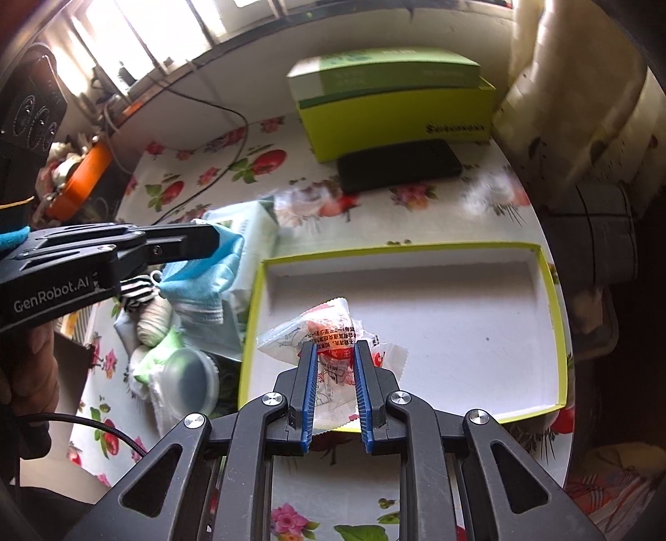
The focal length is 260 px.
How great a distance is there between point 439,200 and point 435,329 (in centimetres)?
15.5

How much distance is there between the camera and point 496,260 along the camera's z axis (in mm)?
213

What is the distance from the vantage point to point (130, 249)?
82mm

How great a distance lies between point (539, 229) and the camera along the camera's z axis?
0.22 meters

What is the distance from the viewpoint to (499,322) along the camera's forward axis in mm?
196

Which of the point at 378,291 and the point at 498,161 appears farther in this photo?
the point at 498,161

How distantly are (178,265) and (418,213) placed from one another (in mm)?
243

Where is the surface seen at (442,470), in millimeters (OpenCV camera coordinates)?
(27, 47, 47)

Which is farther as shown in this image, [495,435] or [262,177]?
[262,177]

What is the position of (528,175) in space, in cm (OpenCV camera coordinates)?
(32.4, -17.8, 30.4)

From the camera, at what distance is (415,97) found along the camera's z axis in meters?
0.25

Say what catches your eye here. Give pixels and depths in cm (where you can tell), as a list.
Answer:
- crinkled red-and-white sachet [324,328]: 12.2 cm
- blue face mask [200,279]: 13.3 cm
- clear round lid [189,378]

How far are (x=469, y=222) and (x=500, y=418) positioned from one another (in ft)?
0.67

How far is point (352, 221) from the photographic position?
0.29 metres

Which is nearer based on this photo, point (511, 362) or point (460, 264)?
point (511, 362)

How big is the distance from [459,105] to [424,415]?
0.36 metres

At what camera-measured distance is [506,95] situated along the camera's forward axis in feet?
0.78

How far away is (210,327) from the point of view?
235mm
